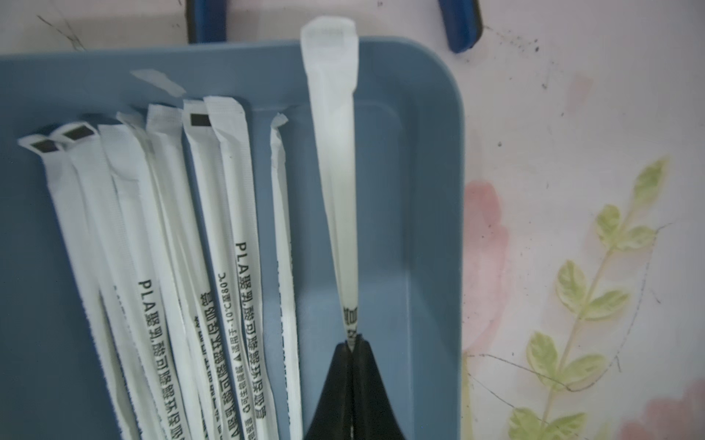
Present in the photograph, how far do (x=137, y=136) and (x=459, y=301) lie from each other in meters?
0.151

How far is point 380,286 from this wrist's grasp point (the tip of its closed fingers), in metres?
0.049

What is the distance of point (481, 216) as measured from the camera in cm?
13.9

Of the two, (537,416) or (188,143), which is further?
(537,416)

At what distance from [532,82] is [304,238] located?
143 millimetres

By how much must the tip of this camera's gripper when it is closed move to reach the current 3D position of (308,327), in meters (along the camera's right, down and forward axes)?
(-0.023, 0.007, 0.043)

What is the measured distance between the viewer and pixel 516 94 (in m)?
0.130

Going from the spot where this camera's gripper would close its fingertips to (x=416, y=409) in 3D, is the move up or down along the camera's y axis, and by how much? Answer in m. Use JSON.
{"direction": "down", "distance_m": 0.058}

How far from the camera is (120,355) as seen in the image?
12.6 cm

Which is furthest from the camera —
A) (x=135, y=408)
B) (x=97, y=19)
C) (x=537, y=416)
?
(x=537, y=416)

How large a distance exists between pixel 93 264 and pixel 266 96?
111 millimetres

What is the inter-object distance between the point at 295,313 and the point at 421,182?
9.1cm

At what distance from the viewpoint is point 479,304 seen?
14.8cm

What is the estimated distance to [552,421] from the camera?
166mm

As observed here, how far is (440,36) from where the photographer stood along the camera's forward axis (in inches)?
4.78

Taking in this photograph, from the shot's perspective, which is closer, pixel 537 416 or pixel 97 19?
pixel 97 19

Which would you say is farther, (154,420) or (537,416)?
(537,416)

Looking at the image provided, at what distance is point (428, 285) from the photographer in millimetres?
121

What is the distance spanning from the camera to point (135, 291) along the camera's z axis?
122 mm

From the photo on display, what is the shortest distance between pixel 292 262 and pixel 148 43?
11.6cm

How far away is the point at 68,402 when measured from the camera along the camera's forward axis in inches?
4.62

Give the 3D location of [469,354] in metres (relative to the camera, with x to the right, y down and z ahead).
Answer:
(0.074, 0.079, 0.152)

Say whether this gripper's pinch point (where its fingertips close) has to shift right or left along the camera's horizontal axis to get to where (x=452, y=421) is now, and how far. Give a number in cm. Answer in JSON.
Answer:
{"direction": "right", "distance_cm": 4.7}

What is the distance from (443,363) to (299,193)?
102mm

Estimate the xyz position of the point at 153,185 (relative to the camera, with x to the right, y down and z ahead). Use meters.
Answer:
(-0.089, -0.013, 0.113)

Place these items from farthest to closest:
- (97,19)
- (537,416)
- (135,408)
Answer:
(537,416) > (135,408) > (97,19)

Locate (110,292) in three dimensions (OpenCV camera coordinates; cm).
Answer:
(-11.6, 3.4, 12.0)
